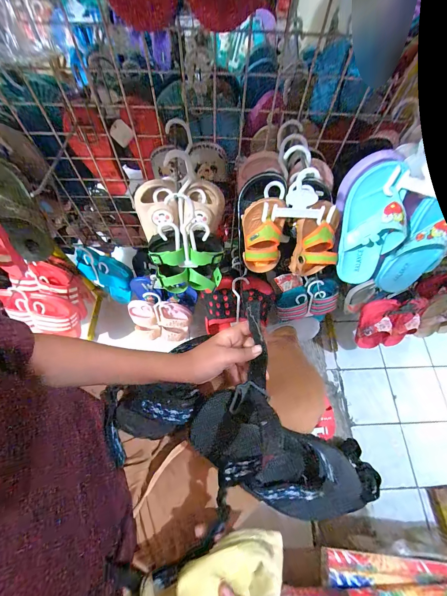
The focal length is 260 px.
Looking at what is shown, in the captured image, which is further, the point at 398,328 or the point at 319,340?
the point at 319,340

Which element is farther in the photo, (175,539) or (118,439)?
(118,439)

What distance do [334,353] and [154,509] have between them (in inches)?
35.96

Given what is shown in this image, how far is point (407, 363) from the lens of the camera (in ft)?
3.523

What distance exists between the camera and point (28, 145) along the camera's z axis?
51.5 centimetres

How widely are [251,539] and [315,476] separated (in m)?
0.109

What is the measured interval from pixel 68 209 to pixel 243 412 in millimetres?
668

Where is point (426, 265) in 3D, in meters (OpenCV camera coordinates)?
(0.332, -0.054, 0.421)

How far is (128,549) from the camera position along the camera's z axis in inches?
12.27

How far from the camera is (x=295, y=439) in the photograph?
32.7 cm

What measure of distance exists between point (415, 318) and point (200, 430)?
760mm

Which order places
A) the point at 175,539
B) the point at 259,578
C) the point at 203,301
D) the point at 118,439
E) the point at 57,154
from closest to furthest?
the point at 259,578 → the point at 175,539 → the point at 118,439 → the point at 57,154 → the point at 203,301

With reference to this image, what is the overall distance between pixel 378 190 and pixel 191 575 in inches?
20.41

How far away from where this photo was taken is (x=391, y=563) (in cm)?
51.0

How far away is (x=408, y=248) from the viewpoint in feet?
1.320

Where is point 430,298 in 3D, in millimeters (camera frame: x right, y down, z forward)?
(634, 2, 788)

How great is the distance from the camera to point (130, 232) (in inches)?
30.60

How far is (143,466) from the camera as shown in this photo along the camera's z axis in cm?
35.5

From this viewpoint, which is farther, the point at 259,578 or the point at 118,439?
the point at 118,439

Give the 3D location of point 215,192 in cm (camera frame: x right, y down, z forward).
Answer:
(-1.5, -19.6, 47.9)

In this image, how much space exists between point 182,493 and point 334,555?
0.386 m

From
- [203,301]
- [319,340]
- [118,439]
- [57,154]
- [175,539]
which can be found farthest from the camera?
[319,340]

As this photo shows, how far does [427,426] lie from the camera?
3.236 feet
